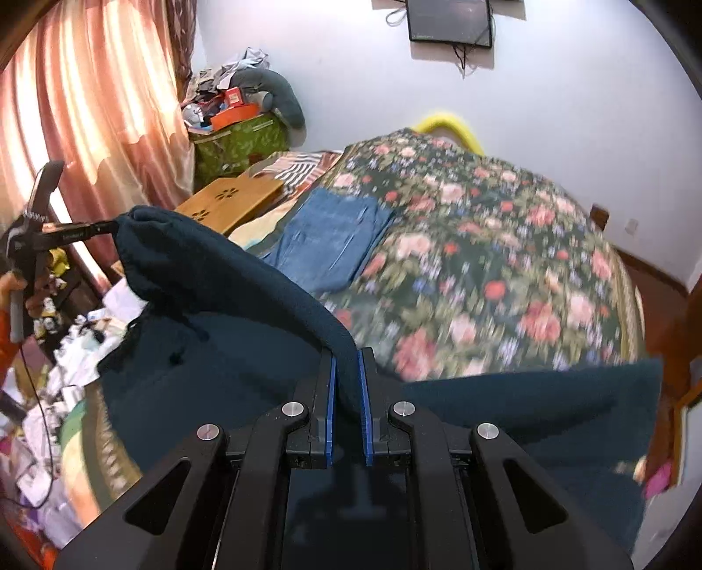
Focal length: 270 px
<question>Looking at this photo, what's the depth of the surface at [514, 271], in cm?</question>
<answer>~31.1 cm</answer>
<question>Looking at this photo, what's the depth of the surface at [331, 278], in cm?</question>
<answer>~38.1 cm</answer>
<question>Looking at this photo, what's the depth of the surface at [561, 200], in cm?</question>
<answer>~40.9 cm</answer>
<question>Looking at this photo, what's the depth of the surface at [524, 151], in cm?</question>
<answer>~103.3 cm</answer>
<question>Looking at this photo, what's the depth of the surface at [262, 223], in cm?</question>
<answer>~58.3 cm</answer>
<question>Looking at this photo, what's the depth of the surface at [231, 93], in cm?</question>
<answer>~111.7 cm</answer>
